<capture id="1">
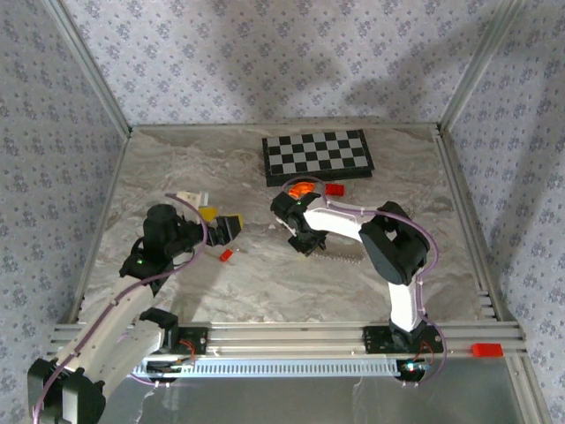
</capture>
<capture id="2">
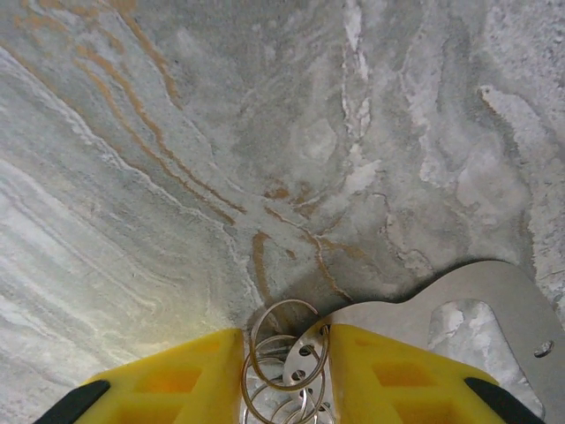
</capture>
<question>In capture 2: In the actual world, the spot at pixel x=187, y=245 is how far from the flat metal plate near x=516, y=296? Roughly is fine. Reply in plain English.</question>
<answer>I get 4in.</answer>
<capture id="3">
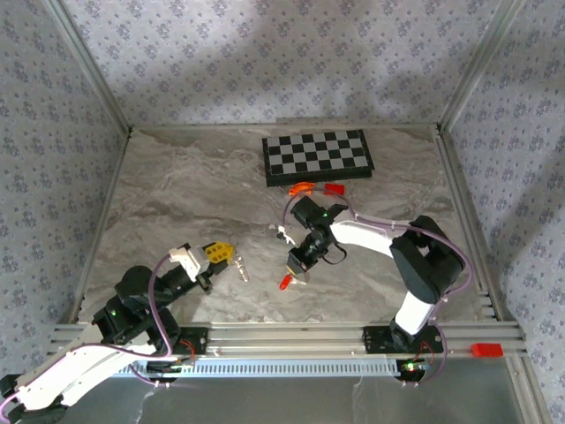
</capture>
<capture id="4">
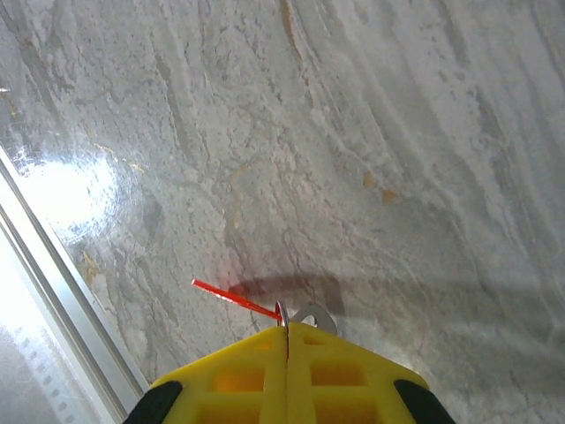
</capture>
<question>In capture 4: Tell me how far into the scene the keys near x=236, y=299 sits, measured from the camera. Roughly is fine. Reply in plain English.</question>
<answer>6in, roughly.</answer>
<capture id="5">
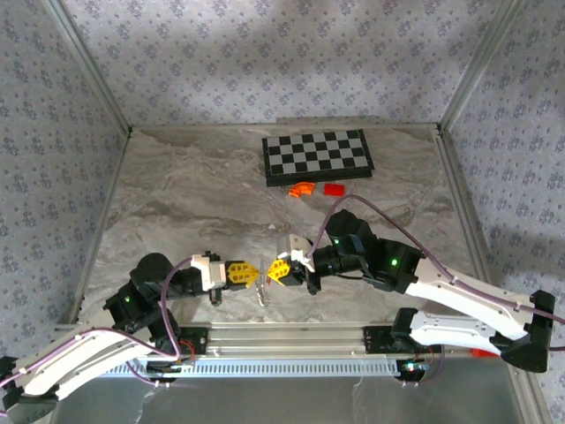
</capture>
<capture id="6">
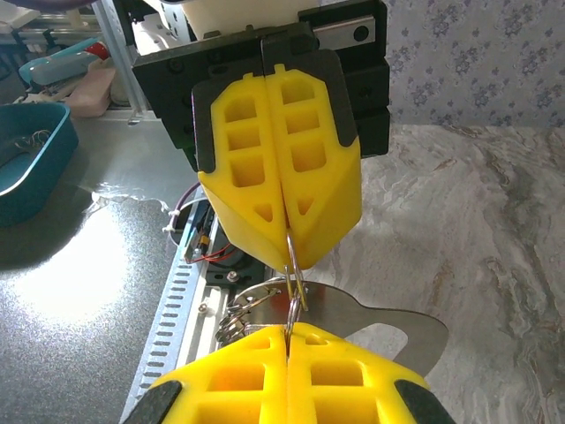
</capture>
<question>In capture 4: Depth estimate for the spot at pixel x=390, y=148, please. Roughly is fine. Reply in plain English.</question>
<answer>I'd estimate 4in.</answer>
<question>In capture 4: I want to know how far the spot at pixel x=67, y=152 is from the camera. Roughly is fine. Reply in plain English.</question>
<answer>7in, roughly.</answer>
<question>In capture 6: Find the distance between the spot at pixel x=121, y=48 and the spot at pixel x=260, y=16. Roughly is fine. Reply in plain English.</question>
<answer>About 23in, straight-line.</answer>
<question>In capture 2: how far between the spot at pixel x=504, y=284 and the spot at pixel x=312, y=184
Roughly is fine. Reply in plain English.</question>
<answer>~3in</answer>
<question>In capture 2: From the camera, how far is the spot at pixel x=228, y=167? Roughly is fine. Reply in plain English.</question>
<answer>About 3in.</answer>
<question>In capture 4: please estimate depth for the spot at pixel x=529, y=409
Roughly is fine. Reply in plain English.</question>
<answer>I'd estimate 4in.</answer>
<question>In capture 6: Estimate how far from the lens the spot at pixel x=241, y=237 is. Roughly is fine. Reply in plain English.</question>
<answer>Around 4in.</answer>
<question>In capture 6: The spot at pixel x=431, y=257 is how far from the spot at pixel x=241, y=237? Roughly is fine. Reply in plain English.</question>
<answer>Just about 15in.</answer>
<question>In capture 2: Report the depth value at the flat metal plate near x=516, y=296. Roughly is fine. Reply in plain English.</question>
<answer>Roughly 4in from the viewpoint.</answer>
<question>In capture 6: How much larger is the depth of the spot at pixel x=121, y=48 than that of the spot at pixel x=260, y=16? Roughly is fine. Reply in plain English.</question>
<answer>About 18in further away.</answer>
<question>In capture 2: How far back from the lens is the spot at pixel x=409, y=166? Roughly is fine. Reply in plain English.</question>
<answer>Approximately 3in.</answer>
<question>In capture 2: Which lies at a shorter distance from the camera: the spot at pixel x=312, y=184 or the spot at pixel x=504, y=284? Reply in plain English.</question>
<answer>The spot at pixel x=312, y=184 is closest.</answer>
